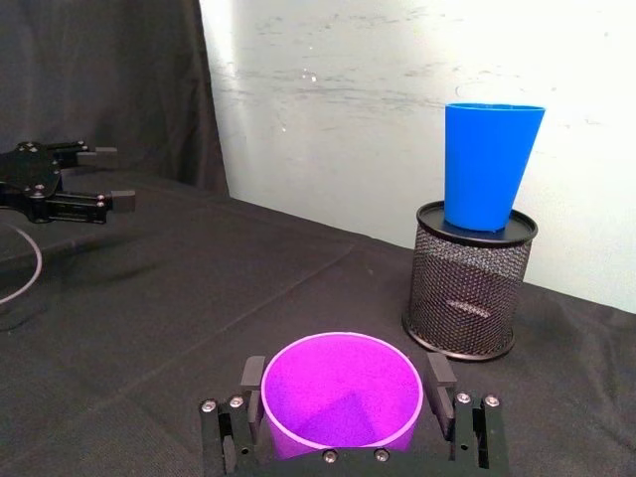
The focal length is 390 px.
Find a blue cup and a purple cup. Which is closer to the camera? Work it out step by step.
Blue cup: at (489, 136), depth ~ 24.3 cm
Purple cup: at (339, 390), depth ~ 16.8 cm
Compare the depths: 16.8 < 24.3
Closer: purple cup
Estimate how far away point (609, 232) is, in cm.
59.5
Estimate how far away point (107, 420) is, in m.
0.23
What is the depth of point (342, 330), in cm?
32.1
